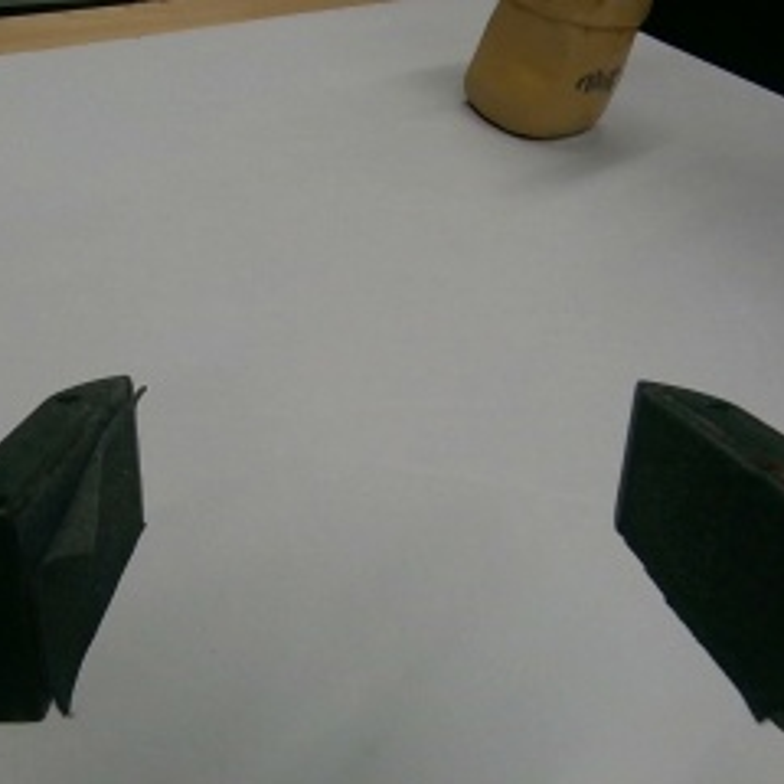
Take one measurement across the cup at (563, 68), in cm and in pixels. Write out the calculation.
Physical size ≈ 7.8 cm
Opposite edges: (472, 68), (622, 68)
Size in the image = 622 - 472 = 150 px
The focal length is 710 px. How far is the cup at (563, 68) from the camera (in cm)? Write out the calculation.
Depth = focal length · physical size / size in the image = 710 · 7.8 / 150 = 36.9 cm
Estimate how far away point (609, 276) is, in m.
0.31
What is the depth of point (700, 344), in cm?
28.4
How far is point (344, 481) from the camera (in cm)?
20.9
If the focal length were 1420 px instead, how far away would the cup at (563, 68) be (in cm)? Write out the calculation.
Depth = focal length · physical size / size in the image = 1420 · 7.8 / 150 = 73.8 cm
